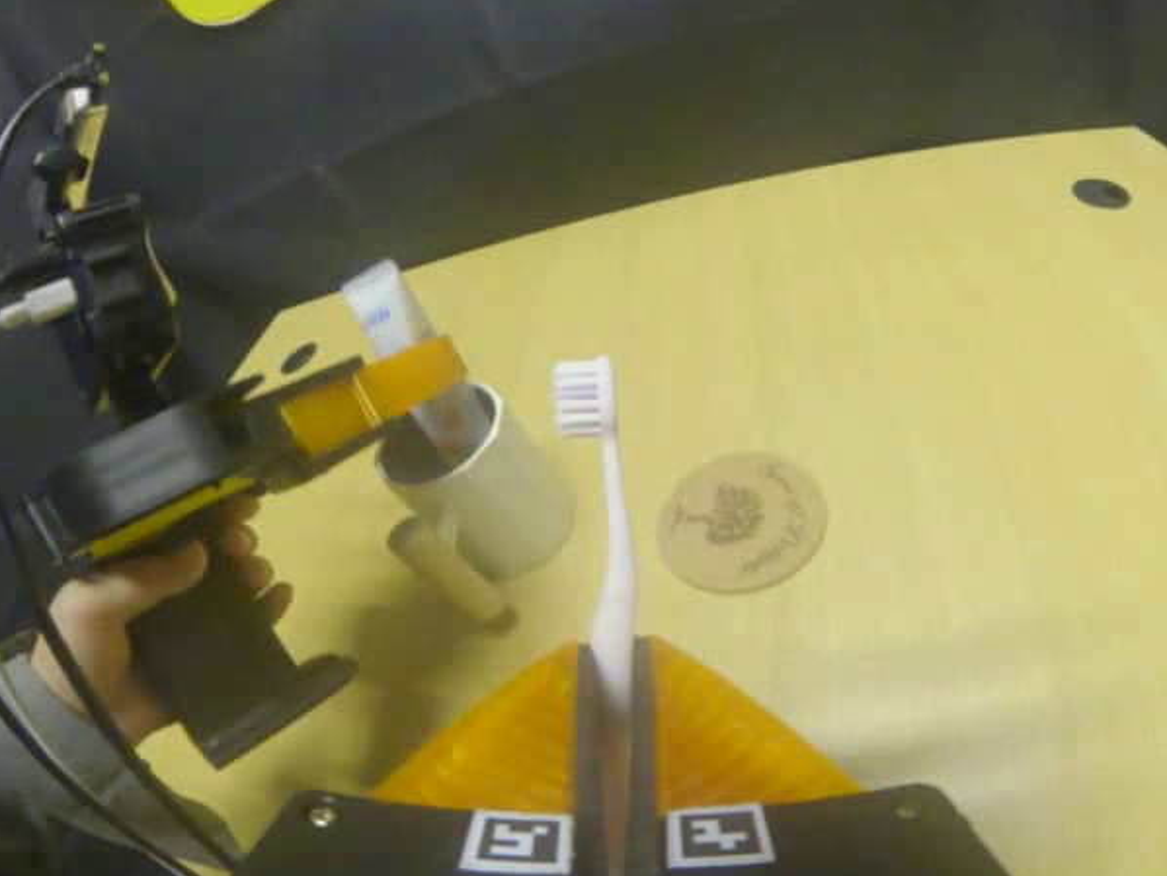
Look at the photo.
Width of the round brown coaster please. No need to be exact. If something is missing from the image, reply "N/A". That'd be about 0.08 meters.
Point to the white cup, then give the depth in m. If something is missing from the image, reply "N/A". (x=506, y=512), 0.27 meters
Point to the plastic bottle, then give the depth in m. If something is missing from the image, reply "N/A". N/A
